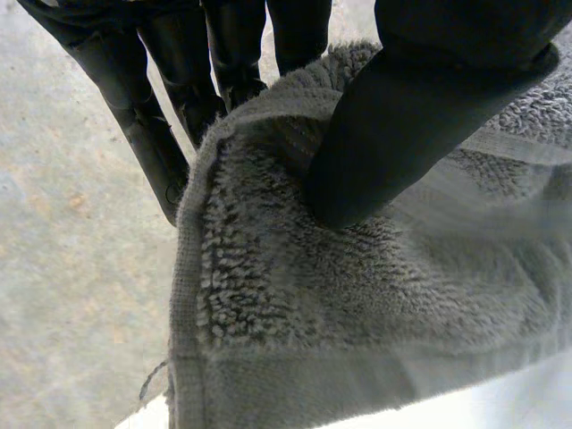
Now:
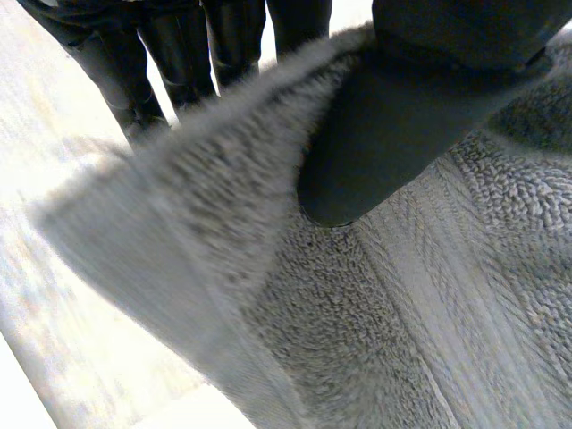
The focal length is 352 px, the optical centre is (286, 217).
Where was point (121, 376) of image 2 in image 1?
[62, 399]
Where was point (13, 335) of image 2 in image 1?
out of view
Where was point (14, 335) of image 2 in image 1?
out of view
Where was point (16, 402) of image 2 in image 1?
out of view
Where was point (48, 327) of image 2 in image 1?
out of view
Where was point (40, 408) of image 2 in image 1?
out of view
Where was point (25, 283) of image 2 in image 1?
out of view
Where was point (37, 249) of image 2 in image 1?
out of view
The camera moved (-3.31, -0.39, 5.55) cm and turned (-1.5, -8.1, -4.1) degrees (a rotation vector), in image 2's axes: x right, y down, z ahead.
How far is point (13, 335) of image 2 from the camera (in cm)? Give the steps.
Same point in image 1: out of view, so can't triangulate
Estimated depth ~ 59.3 cm
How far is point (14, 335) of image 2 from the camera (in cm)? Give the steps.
Same point in image 1: out of view, so can't triangulate
Estimated depth ~ 59.3 cm
